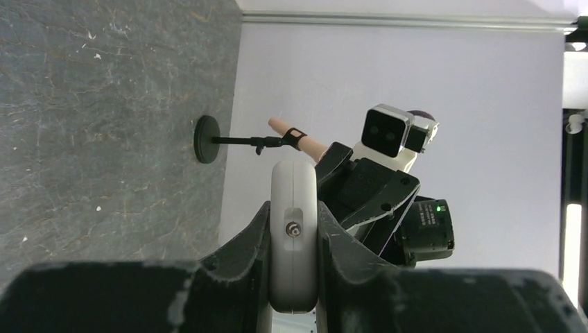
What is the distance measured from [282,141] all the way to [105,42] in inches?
15.11

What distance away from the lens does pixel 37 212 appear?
323mm

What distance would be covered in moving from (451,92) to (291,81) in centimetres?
46.6

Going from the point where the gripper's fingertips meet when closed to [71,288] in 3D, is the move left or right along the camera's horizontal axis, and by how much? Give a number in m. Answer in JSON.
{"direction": "left", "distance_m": 0.023}

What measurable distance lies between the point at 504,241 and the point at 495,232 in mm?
33

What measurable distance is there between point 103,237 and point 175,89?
0.962 ft

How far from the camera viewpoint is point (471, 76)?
0.850m

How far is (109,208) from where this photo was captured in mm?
429

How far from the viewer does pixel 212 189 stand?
78.9 centimetres

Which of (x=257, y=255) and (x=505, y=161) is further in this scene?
(x=505, y=161)

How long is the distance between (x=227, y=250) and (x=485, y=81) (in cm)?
97.5

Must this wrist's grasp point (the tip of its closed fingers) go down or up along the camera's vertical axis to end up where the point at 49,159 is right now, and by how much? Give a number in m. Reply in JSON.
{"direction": "up", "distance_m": 0.028}

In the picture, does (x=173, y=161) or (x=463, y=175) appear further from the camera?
(x=463, y=175)

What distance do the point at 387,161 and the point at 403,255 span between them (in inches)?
4.51

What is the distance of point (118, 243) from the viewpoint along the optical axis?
1.484ft

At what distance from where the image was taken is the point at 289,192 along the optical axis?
11.1cm

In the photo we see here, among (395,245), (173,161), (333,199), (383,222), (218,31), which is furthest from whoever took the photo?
(218,31)

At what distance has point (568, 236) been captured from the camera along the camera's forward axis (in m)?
2.082

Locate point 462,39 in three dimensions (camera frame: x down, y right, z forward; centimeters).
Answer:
(-37.0, 47.7, 85.9)

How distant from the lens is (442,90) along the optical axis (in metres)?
0.858

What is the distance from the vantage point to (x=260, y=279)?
3.01 inches

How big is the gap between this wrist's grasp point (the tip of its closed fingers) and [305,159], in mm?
738

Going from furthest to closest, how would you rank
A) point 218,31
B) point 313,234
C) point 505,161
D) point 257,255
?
point 505,161 > point 218,31 > point 313,234 > point 257,255

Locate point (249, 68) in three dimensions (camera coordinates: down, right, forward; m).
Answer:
(-0.304, -0.151, 0.922)

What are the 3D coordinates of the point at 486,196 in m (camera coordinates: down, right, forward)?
(0.083, 0.521, 0.823)

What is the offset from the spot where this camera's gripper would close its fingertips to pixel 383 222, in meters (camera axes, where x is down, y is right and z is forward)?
(0.027, 0.074, 0.102)

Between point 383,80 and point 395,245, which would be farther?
point 383,80
